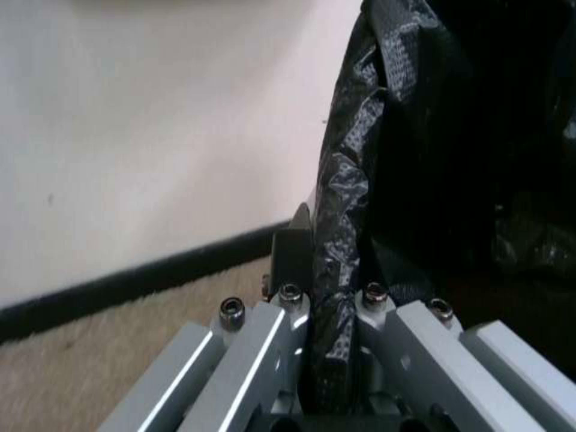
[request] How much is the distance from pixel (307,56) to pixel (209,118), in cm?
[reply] 15.1 cm.
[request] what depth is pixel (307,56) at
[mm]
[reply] 406 mm.
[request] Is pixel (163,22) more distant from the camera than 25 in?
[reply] No.
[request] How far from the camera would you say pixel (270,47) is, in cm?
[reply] 37.9 cm.
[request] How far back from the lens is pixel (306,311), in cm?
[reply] 10.3 cm.
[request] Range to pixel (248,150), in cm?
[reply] 44.5 cm.
